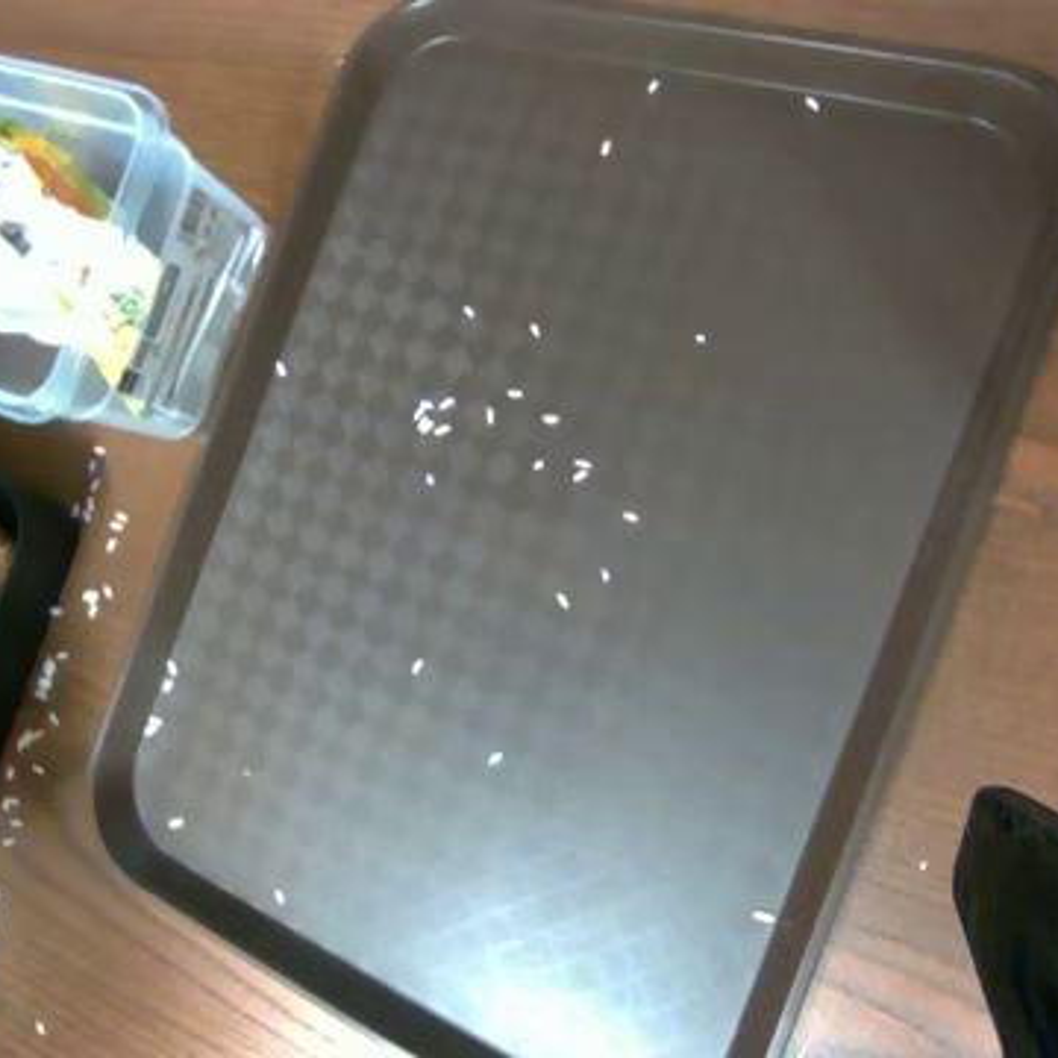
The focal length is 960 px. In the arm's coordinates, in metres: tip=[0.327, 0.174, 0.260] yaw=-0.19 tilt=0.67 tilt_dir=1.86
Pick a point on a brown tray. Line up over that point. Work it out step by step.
Brown tray: pixel (700, 230)
Going straight down, the gripper lands at: (735, 732)
Offset right in the picture ≈ -0.006 m
Offset up in the picture ≈ 0.189 m
Picture right, in the arm's axes = (cos(yaw), sin(yaw)) = (cos(-0.19), sin(-0.19)) = (0.982, -0.189)
Picture up, in the arm's axes = (-sin(yaw), cos(yaw)) = (0.189, 0.982)
Move = offset right × picture right + offset up × picture up = -0.006 × (0.982, -0.189) + 0.189 × (0.189, 0.982) = (0.030, 0.187) m
New position = tip + move = (0.327, 0.174) + (0.030, 0.187) = (0.357, 0.361) m
Length of the move = √(0.030² + 0.187²) = 0.189 m
Lined up already (within 0.02 m)? 0.189 ≥ 0.02, so no
